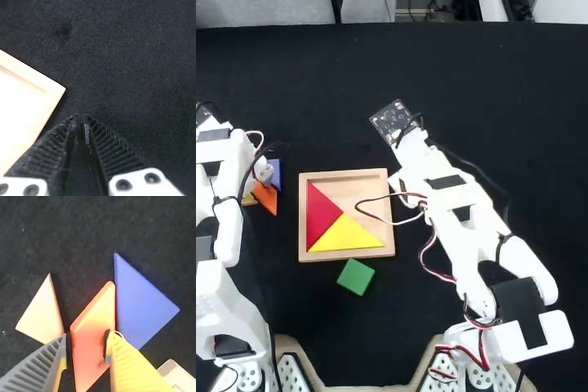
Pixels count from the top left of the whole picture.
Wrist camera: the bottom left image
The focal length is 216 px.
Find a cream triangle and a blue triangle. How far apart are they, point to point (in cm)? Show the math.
Cream triangle: at (42, 315), depth: about 11.8 cm
Blue triangle: at (140, 308), depth: about 11.3 cm
Gap across the image: about 5.2 cm
Depth gap = 11.8 - 11.3 = 0.5 cm
Straight-line distance = sqrt(gap across the image^2 + depth gap^2) = sqrt(5.2^2 + 0.5^2) = 5.2 cm
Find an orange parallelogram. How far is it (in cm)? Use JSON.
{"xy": [92, 325], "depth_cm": 11.4}
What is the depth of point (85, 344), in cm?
11.9
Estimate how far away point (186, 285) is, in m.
0.12
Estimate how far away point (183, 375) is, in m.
0.13
